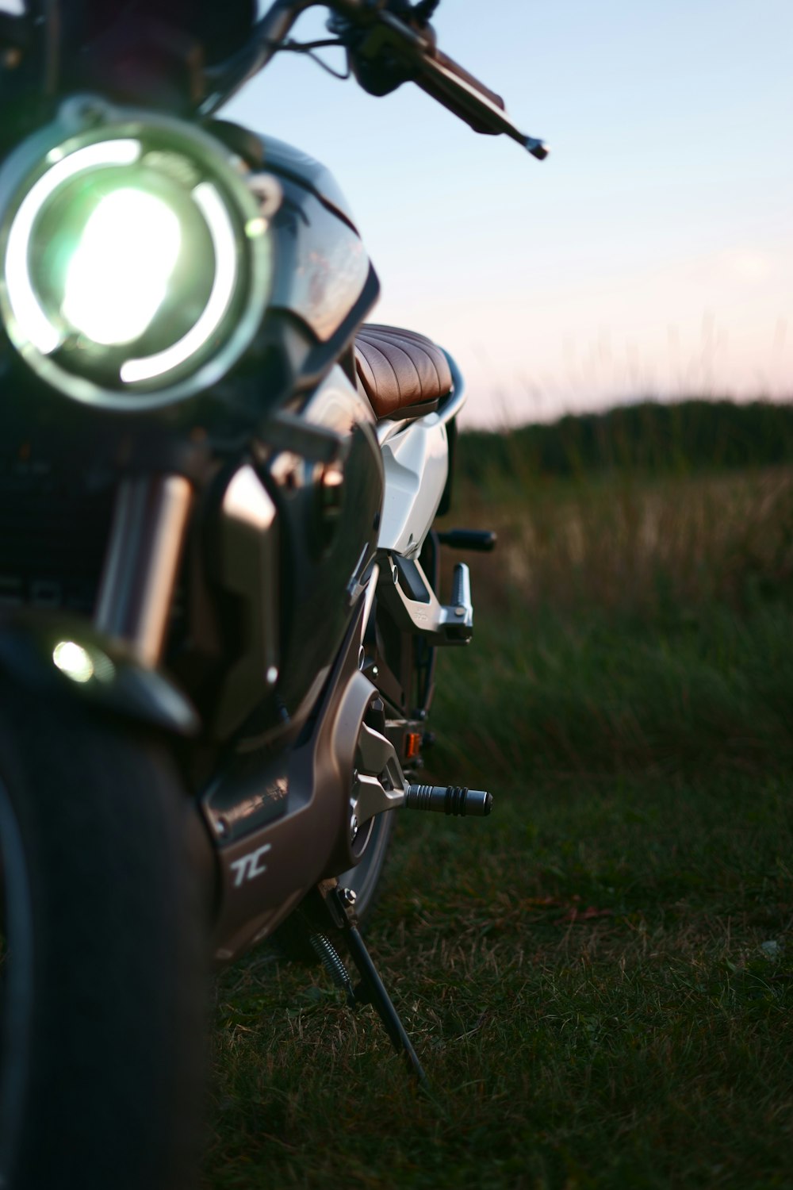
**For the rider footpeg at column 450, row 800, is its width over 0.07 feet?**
Yes

